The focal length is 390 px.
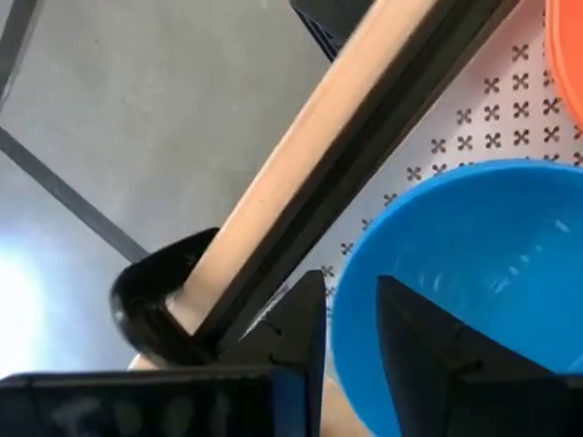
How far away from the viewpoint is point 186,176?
1.160 metres

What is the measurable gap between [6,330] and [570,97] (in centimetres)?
193.6

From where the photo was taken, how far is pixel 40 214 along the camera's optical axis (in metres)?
1.382

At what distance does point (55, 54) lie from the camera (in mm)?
1222

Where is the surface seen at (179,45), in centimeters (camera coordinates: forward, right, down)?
(108.4, -30.2, -46.8)

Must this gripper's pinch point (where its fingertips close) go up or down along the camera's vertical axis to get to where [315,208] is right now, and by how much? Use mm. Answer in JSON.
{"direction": "up", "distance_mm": 25}

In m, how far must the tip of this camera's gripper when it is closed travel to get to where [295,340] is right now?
0.044

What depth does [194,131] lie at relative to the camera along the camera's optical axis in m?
1.122

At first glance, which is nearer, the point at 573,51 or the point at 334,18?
the point at 573,51

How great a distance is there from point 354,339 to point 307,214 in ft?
0.193

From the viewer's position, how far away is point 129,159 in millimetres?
1216

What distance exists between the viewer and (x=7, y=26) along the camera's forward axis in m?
1.255

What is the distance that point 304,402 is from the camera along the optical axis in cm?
6.4

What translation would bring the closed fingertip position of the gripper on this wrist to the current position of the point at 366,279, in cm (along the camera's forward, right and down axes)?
(3.2, 0.9, 0.2)

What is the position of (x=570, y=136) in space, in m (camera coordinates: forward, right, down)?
(0.151, 0.113, -0.033)

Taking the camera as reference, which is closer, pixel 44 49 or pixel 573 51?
pixel 573 51

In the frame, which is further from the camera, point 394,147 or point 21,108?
point 21,108

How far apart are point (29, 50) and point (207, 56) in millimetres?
607

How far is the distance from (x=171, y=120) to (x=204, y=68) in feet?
0.579

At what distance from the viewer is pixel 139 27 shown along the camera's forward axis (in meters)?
1.113

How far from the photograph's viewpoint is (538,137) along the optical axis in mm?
155

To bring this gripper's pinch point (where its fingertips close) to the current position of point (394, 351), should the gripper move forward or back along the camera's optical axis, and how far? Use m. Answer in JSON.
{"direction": "back", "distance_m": 0.025}

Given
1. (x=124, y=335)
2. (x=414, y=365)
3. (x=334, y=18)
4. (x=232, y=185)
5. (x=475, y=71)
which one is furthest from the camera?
(x=232, y=185)

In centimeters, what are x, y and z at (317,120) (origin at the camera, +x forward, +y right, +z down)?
(17.9, 1.2, -4.4)

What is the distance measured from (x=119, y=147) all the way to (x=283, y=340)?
1281mm

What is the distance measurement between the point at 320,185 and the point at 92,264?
1.369m

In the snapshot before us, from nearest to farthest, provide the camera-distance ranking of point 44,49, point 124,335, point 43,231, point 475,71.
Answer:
point 475,71, point 124,335, point 44,49, point 43,231
